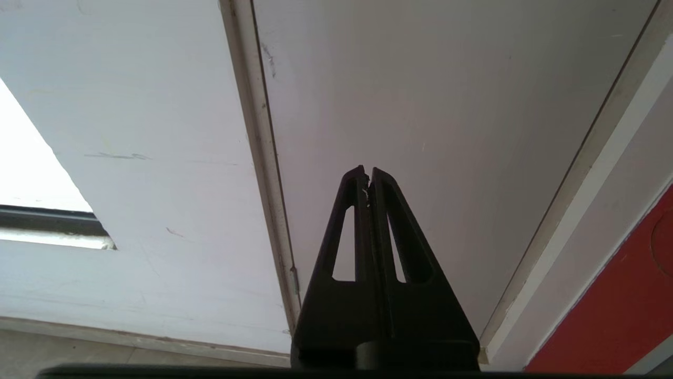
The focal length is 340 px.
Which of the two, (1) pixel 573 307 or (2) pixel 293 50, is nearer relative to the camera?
(2) pixel 293 50

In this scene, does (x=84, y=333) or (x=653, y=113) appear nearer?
(x=653, y=113)

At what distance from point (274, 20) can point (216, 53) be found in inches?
3.63

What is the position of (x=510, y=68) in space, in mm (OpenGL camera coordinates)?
(235, 169, -469)

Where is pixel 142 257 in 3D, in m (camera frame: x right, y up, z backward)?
(-0.485, -0.161, -0.841)

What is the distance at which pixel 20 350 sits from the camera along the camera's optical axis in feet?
4.003

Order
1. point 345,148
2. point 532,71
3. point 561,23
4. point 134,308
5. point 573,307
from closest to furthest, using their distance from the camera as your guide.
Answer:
point 561,23
point 532,71
point 345,148
point 573,307
point 134,308

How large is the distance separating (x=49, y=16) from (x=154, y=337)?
3.388ft

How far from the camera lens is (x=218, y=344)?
3.708 feet

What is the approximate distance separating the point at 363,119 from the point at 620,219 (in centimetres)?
45.5

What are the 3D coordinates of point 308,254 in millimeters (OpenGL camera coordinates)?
(-70, -145, -795)

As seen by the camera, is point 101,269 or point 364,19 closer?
point 364,19

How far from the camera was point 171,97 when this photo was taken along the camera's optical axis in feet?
1.746

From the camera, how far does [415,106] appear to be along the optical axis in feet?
1.713

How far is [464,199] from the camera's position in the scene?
0.629m

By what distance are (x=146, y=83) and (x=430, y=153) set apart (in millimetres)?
462

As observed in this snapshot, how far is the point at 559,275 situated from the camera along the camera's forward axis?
26.49 inches

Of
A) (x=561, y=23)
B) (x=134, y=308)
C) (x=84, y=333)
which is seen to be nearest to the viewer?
(x=561, y=23)

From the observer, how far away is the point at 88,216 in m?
0.881

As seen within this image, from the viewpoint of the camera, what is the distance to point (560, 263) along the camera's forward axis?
25.61 inches

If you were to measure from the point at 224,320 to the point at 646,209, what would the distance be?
3.312ft

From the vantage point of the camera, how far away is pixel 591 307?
0.658 m

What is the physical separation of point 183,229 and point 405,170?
19.41 inches
